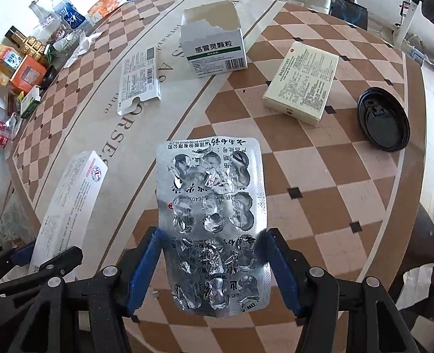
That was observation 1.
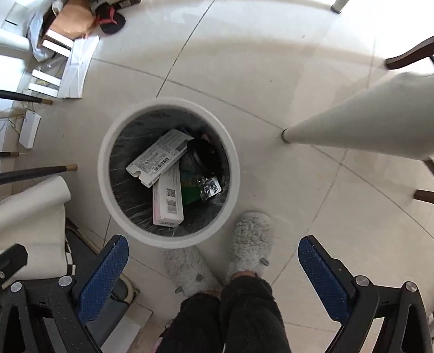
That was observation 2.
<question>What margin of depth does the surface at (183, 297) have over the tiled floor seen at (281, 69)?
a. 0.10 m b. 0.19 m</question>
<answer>a.</answer>
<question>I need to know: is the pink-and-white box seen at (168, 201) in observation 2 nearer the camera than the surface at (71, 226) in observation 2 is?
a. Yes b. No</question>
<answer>a.</answer>
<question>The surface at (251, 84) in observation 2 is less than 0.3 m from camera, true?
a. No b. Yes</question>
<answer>a.</answer>
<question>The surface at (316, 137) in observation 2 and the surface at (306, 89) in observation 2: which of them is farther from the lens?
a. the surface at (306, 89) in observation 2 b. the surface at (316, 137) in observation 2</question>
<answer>a.</answer>
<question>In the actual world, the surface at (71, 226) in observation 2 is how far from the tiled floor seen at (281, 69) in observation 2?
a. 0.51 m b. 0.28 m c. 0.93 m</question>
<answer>c.</answer>
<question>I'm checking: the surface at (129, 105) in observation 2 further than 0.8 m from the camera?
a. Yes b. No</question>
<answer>b.</answer>
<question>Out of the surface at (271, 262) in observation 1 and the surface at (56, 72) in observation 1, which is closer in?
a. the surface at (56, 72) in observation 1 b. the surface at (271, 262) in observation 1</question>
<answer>b.</answer>
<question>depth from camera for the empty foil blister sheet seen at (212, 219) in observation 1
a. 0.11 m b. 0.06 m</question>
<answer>a.</answer>
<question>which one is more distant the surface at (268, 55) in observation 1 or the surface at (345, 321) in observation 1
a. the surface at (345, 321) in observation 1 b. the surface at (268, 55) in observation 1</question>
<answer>b.</answer>
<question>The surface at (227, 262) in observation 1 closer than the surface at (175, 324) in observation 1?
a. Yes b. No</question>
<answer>a.</answer>
